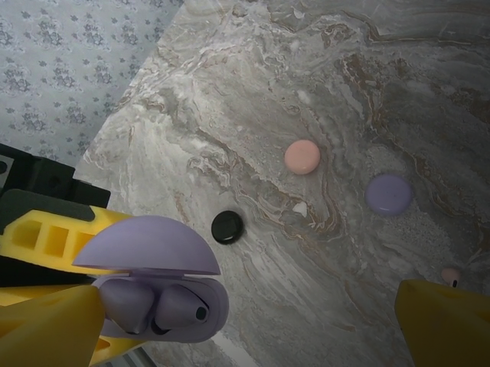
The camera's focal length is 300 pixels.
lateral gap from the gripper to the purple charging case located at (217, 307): 0.4in left
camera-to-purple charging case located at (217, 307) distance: 3.9in
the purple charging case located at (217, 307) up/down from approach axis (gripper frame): 0.3in down
